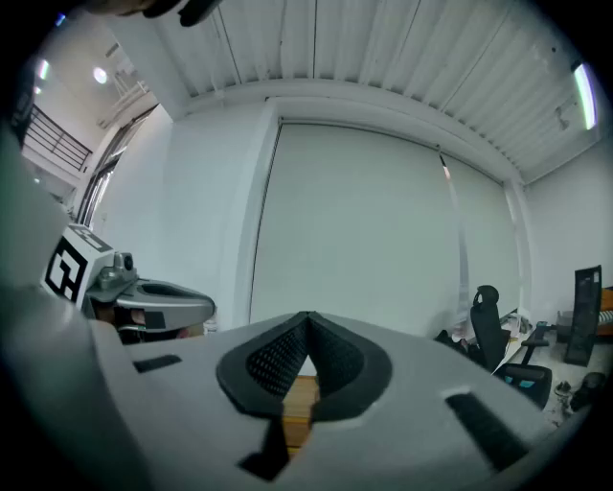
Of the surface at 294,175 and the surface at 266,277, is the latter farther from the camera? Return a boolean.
false
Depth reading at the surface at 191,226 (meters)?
approx. 0.753 m
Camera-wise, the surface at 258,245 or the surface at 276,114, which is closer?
the surface at 258,245
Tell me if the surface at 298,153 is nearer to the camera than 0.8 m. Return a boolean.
false
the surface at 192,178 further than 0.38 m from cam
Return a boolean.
true
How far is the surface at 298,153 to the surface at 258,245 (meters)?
approx. 0.795 m
